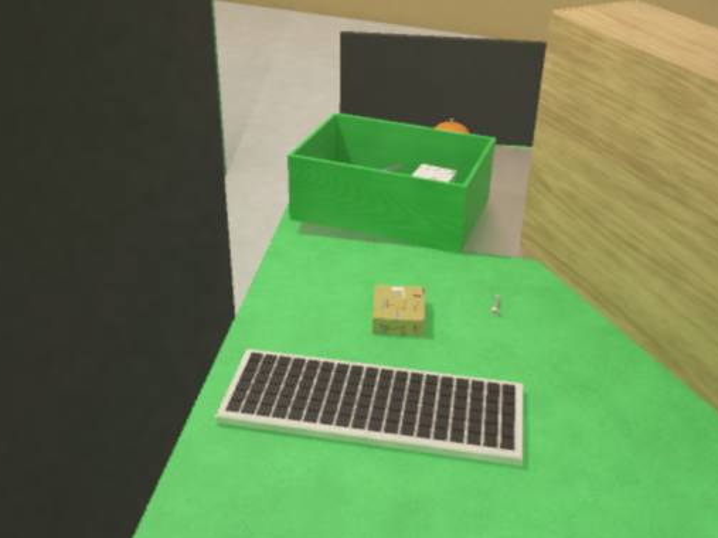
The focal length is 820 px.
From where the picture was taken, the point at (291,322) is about 115 cm away.
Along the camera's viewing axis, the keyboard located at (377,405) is 99 cm out.
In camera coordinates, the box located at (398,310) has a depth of 113 cm.
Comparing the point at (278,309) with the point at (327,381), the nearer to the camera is the point at (327,381).
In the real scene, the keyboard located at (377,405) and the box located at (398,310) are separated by 18 cm, point to point.
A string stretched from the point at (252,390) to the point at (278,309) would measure 20 cm.
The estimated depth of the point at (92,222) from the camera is 118 cm.
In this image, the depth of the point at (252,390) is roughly 100 cm.
